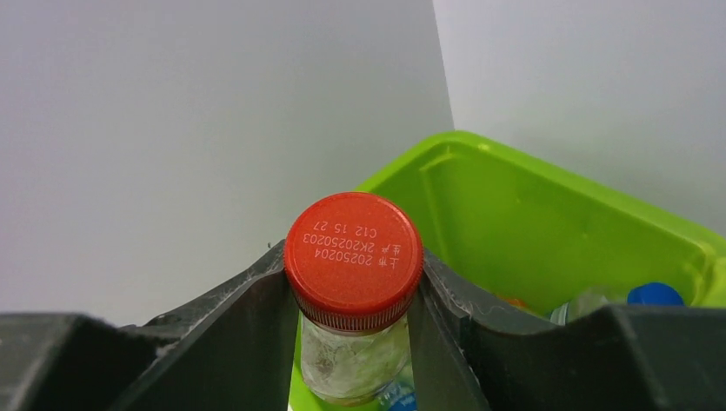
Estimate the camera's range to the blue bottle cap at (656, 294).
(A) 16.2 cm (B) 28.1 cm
B
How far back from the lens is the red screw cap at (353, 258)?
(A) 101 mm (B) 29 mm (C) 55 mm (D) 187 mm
A
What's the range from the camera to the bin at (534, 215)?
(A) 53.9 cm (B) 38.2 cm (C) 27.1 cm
B
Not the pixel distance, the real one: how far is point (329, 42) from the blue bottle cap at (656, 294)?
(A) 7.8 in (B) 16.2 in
B
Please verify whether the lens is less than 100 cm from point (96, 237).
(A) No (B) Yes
B
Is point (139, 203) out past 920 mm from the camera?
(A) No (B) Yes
A
